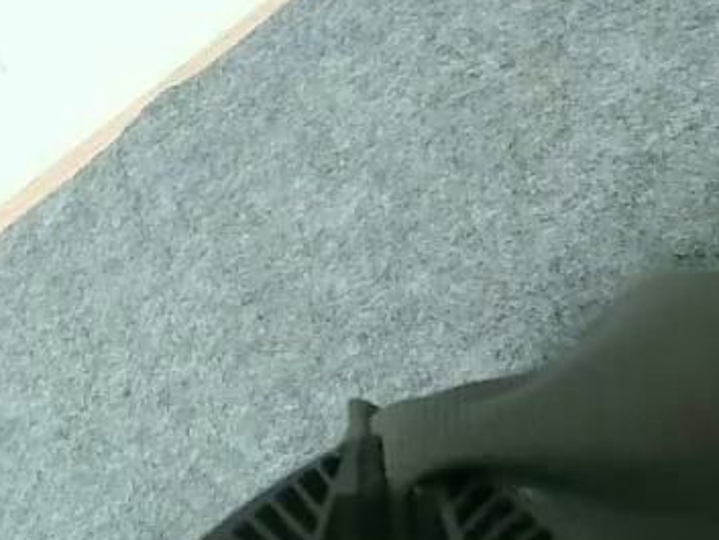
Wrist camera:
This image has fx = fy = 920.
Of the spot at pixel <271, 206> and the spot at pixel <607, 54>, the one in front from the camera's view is the spot at pixel <607, 54>.
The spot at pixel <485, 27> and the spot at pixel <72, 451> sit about 0.24 m from each other.
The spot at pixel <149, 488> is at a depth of 0.36 m.
